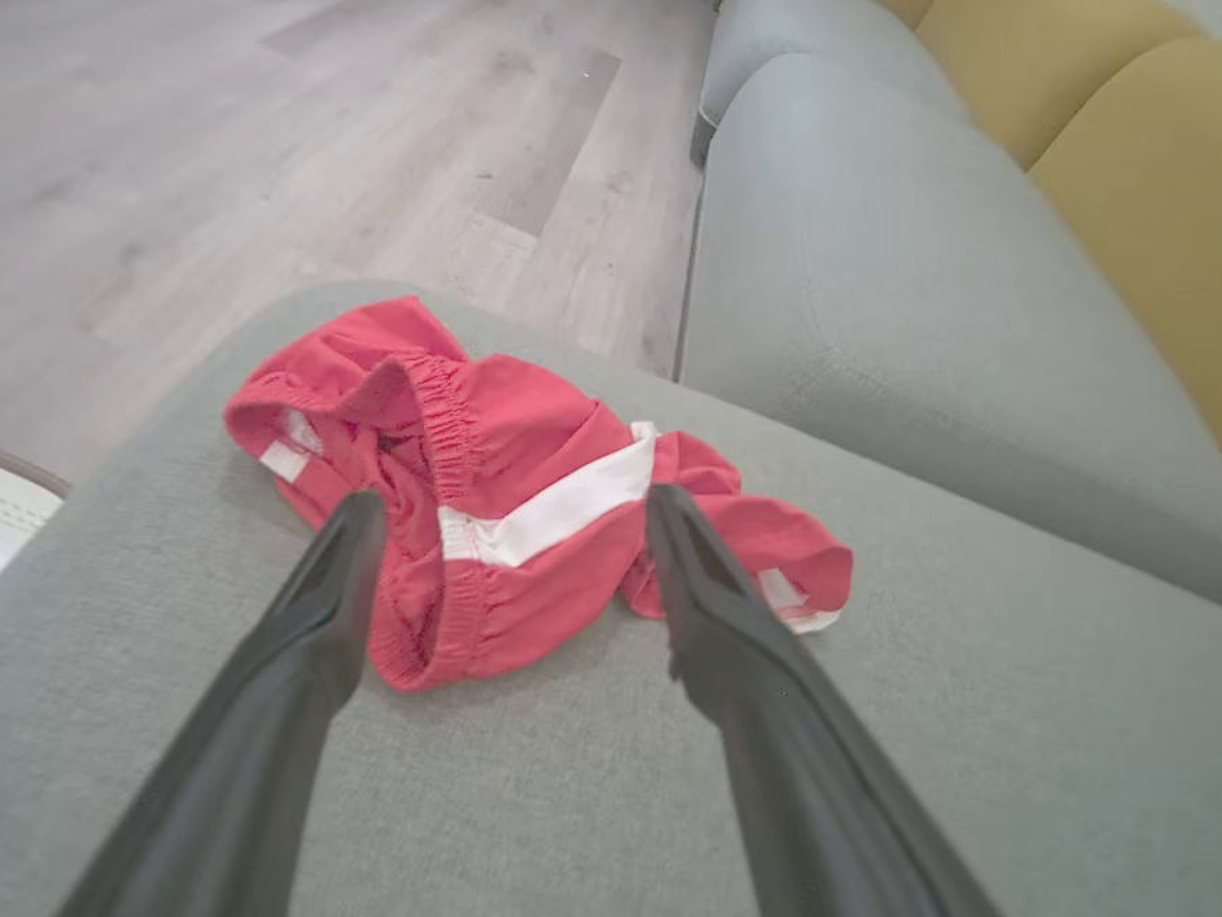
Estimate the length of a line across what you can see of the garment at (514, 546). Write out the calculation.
Actual span ≈ 13.0 cm
Opposite edges: (445, 684), (589, 397)
Apparent span = sqrt((589 - 445)^2 + (684 - 397)^2) = 321 px
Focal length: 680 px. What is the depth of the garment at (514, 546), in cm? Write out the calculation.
Depth = focal length * actual span / apparent span = 680 * 13.0 / 321 = 27.5 cm
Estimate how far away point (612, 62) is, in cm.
206.8
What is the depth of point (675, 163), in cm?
168.7
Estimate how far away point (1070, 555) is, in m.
0.46
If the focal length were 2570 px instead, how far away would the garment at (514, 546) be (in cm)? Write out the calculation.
Depth = focal length * actual span / apparent span = 2570 * 13.0 / 321 = 104.1 cm
